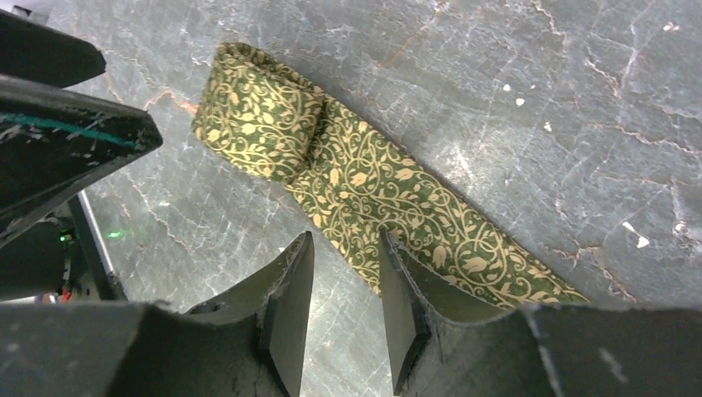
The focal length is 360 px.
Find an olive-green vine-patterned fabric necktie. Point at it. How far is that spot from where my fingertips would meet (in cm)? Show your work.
Where the fingertips would meet: pixel (345, 240), depth ≈ 15.0 cm
Olive-green vine-patterned fabric necktie: pixel (271, 123), depth ≈ 14.9 cm
Forward = object depth − fingertip depth = 14.9 − 15.0 = -0.1 cm
Right of the fingertips ≈ -3.1 cm
Down from the fingertips ≈ -4.8 cm
Distance = √(forward² + right² + down²) = √((-0.1)² + (-3.1)² + (-4.8)²) = 5.7 cm
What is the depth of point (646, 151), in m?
0.112
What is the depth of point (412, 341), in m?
0.071
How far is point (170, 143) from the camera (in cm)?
25.0
